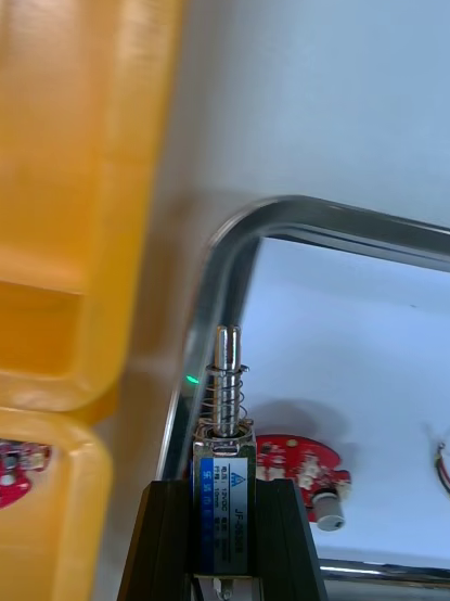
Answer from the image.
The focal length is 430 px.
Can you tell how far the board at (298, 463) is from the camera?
23.9 centimeters

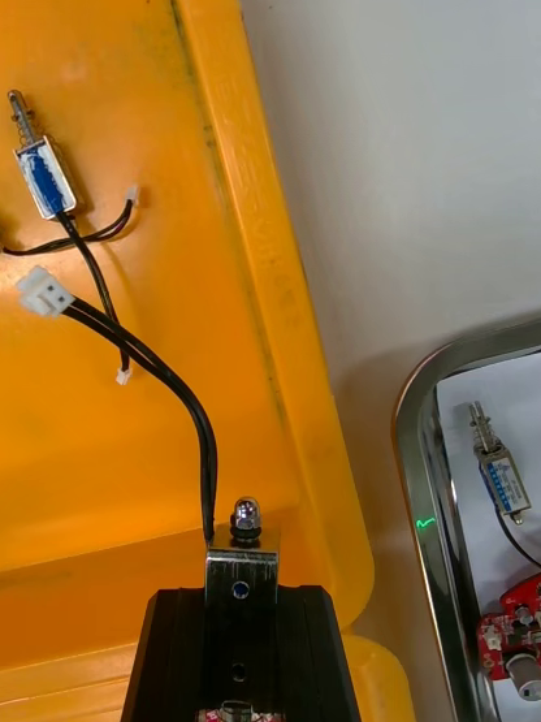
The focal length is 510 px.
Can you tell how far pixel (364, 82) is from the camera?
21.3 centimeters

